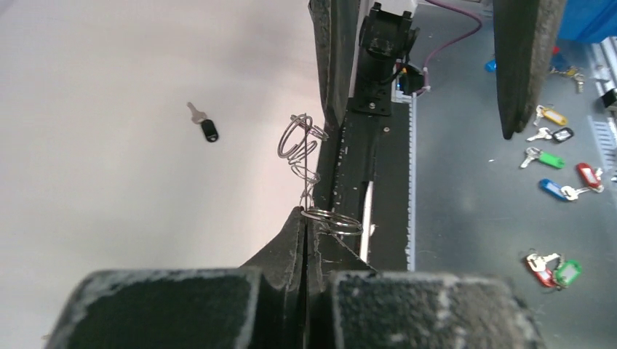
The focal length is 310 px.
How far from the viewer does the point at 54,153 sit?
1.653 feet

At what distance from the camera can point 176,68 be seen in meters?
0.602

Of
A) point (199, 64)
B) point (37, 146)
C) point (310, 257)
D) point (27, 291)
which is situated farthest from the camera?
point (199, 64)

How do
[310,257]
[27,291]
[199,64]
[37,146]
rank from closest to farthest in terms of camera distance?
1. [310,257]
2. [27,291]
3. [37,146]
4. [199,64]

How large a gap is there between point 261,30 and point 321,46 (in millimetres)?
637

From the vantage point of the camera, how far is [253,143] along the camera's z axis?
0.533m

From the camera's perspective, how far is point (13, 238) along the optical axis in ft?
1.440

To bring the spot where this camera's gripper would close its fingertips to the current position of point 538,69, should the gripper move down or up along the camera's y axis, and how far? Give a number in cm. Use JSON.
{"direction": "up", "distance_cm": 4.6}

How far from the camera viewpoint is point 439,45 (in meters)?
0.666

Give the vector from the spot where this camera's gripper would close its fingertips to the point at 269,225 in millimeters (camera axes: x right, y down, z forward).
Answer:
(-59, 56, 319)

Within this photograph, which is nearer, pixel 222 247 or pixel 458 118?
pixel 222 247

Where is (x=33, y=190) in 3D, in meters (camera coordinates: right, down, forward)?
(-0.422, 0.023, 0.474)

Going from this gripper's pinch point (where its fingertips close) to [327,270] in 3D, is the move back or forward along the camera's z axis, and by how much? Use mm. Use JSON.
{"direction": "back", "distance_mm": 72}

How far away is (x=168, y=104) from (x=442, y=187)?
19.59 inches

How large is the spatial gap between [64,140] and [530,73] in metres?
0.639

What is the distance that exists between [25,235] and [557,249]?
78.4 cm

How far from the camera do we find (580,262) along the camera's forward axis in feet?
1.514

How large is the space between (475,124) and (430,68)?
0.150 m

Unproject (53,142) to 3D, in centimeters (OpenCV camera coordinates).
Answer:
(-42.6, -5.6, 51.4)

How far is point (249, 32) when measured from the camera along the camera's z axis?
0.661 metres

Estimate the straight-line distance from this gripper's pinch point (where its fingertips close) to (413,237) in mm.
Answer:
361

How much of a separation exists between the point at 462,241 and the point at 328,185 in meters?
0.219

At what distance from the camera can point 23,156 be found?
49.9 centimetres

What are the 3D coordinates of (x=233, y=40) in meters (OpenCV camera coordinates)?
(-0.160, -0.282, 0.647)

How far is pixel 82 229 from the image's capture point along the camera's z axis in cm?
45.1

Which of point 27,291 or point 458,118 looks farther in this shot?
point 458,118

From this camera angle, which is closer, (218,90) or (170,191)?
(170,191)
